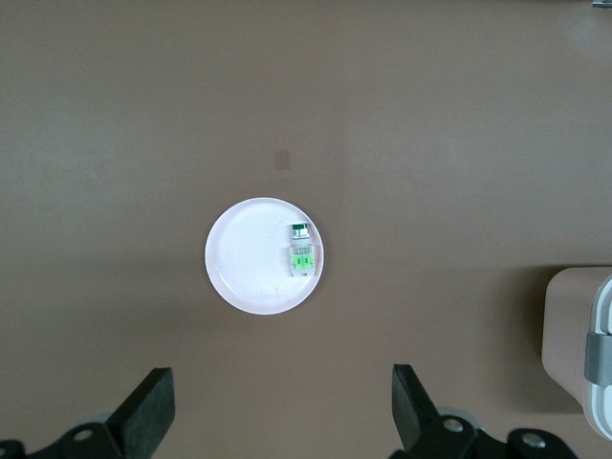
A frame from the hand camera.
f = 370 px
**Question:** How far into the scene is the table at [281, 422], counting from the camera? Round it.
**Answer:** Roughly 62 cm from the viewpoint.

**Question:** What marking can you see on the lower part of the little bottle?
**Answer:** It has a bright green marking on its lower part.

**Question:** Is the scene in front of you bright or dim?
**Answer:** Somewhat dim

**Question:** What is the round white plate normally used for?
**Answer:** Holding or serving food

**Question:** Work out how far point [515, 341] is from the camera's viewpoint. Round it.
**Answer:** Roughly 62 cm.

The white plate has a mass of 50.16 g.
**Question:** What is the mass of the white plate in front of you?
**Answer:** The white plate has a mass of 50.16 g.

